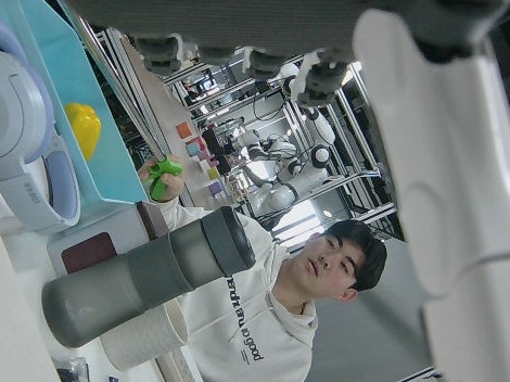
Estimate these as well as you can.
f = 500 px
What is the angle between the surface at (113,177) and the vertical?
17°.
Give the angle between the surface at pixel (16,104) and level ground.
75°.
